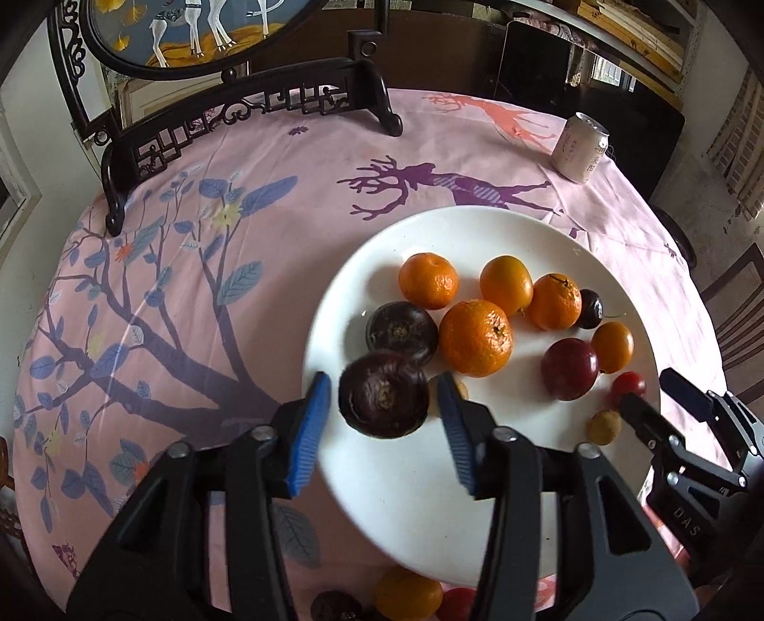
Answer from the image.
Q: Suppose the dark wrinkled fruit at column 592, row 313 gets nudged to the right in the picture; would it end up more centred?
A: no
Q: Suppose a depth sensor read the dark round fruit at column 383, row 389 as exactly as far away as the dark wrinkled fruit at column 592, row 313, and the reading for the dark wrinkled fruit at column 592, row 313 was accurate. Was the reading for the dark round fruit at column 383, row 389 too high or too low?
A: too high
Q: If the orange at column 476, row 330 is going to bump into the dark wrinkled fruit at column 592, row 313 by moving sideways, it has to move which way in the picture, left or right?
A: right
